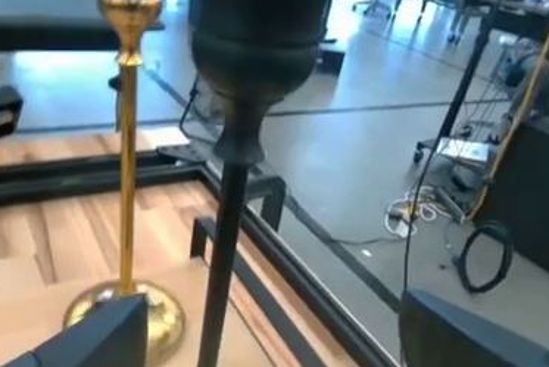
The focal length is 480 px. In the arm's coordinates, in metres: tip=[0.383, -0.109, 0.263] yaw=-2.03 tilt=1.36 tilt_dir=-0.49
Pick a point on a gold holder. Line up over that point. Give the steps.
Gold holder: at (127, 137)
Spot straight below the gripper: below the picture
Gap right in the picture ≈ -0.055 m
Gap up in the picture ≈ 0.109 m
Picture right, in the arm's axes = (cos(yaw), sin(yaw)) = (cos(-2.03), sin(-2.03)) = (-0.443, -0.896)
Picture up, in the arm's axes = (-sin(yaw), cos(yaw)) = (0.896, -0.443)
Move = gap right × picture right + gap up × picture up = -0.055 × (-0.443, -0.896) + 0.109 × (0.896, -0.443) = (0.122, 0.001) m
New position = tip + move = (0.383, -0.109) + (0.122, 0.001) = (0.505, -0.108) m
Distance to move = √(0.122² + 0.001²) = 0.122 m
Already lined up (within 0.02 m)? 0.122 ≥ 0.02, so no
